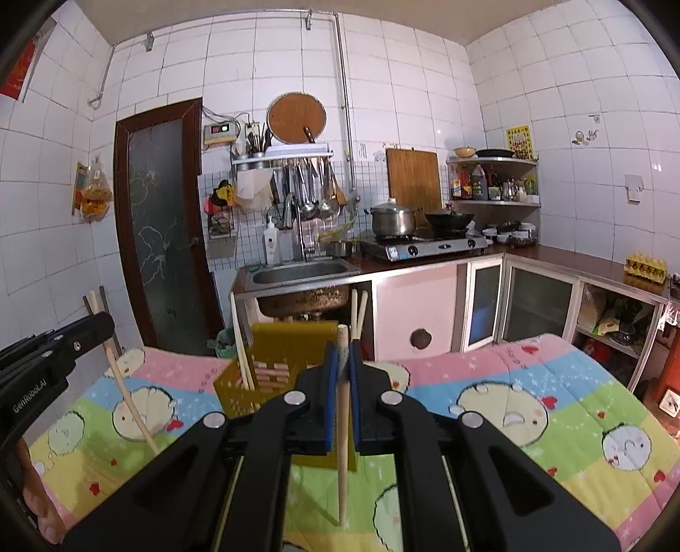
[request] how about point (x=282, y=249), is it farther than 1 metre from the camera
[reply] yes
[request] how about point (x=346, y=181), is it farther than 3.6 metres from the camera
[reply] no
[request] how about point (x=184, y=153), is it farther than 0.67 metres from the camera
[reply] yes
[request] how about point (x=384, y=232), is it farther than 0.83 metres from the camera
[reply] yes
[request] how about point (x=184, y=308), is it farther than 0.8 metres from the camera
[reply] yes
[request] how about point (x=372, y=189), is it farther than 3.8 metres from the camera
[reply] no
